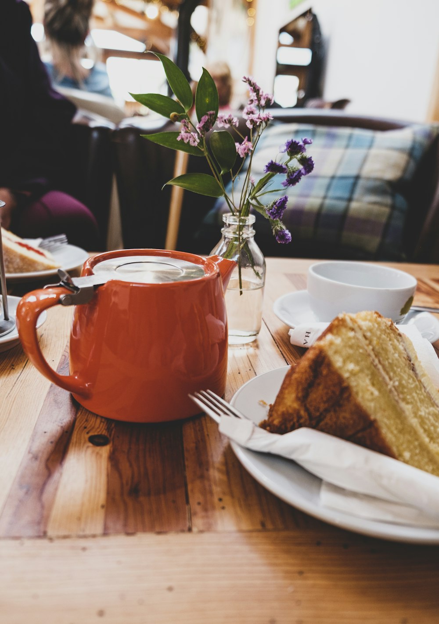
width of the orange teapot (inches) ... 5
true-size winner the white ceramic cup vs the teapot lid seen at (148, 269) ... white ceramic cup
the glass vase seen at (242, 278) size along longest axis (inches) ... 5
